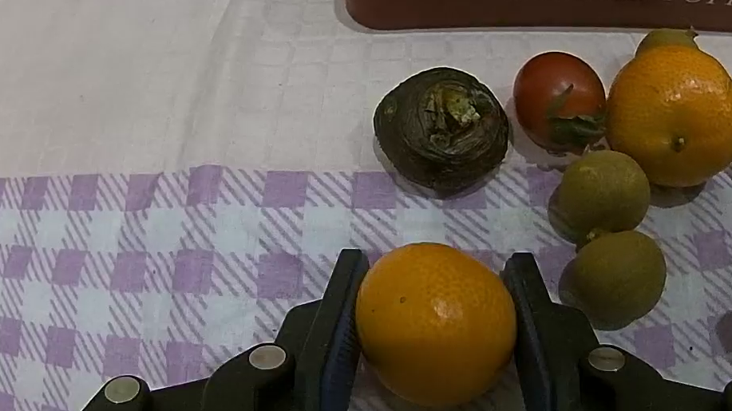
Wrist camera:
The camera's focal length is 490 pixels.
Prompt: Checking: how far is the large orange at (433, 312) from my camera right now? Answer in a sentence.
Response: From where the picture was taken, the large orange at (433, 312) is about 8.7cm away.

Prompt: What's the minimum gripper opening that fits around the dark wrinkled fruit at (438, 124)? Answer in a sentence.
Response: Measured across, the dark wrinkled fruit at (438, 124) comes to 3.3cm.

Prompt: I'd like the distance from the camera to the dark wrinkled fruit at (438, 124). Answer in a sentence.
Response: The dark wrinkled fruit at (438, 124) lies at roughly 12.7cm from the camera.

